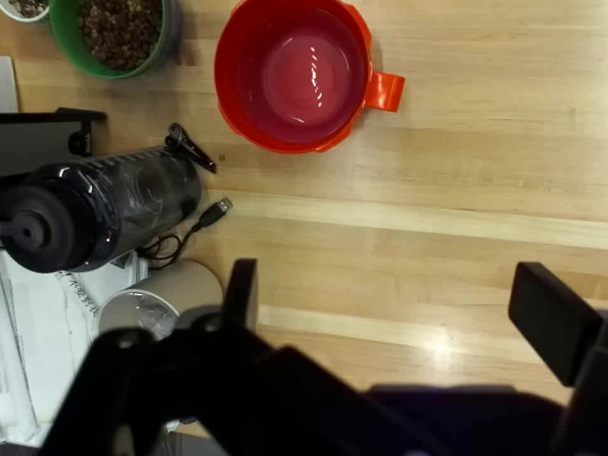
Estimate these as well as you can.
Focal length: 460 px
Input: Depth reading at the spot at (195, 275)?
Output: roughly 51.8 centimeters
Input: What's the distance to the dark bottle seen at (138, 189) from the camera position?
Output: roughly 40.6 centimeters
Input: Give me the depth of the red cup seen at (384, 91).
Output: roughly 39.1 centimeters
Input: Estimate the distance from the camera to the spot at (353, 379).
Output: roughly 54.9 centimeters
